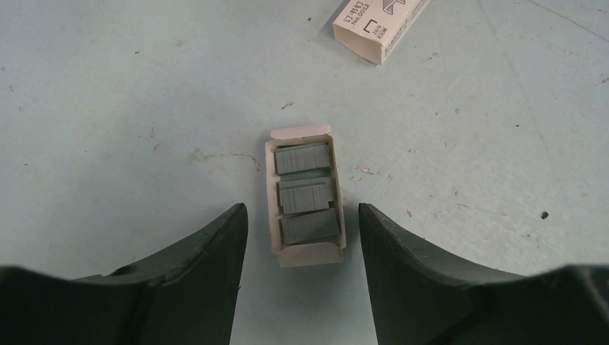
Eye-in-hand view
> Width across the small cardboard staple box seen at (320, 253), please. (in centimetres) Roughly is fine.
My estimate is 4 centimetres.
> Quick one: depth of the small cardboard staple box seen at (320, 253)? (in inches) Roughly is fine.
I'd say 6 inches.
